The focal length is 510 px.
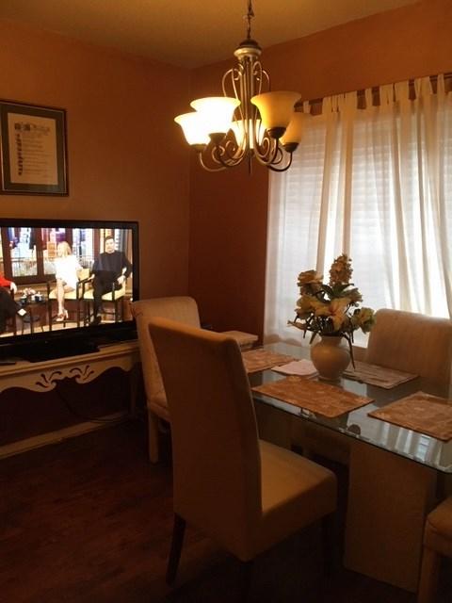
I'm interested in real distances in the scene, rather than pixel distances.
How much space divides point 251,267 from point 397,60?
1.50m

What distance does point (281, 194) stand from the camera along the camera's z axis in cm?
322

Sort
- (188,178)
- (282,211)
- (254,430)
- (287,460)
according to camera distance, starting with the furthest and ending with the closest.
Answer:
(188,178)
(282,211)
(287,460)
(254,430)

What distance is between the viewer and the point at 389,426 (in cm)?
179

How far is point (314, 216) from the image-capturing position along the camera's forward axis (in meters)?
3.04

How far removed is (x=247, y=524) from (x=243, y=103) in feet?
5.44

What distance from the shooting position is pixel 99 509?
2510 millimetres

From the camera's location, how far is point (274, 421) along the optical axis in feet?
8.43

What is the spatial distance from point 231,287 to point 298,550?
6.15 feet

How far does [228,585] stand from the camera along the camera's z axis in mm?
2006

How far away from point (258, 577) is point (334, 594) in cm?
30

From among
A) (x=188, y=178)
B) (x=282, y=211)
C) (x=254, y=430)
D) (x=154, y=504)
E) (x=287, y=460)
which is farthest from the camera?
(x=188, y=178)

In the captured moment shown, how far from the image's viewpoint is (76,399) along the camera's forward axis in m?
3.38

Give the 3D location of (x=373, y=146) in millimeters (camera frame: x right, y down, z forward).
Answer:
(788, -828, 2738)

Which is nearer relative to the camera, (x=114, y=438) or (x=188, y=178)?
(x=114, y=438)

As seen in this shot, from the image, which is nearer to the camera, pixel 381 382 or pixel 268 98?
pixel 268 98

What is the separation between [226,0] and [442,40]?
1.07 metres

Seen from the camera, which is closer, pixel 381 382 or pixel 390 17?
pixel 381 382

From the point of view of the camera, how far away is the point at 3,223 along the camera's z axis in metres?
2.72

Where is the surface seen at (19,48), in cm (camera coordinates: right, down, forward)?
(-117, -143, 290)

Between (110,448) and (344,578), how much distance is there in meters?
1.62

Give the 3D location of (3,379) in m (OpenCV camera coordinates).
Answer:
(-1.15, 0.40, 2.65)

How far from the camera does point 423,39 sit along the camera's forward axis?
255 cm
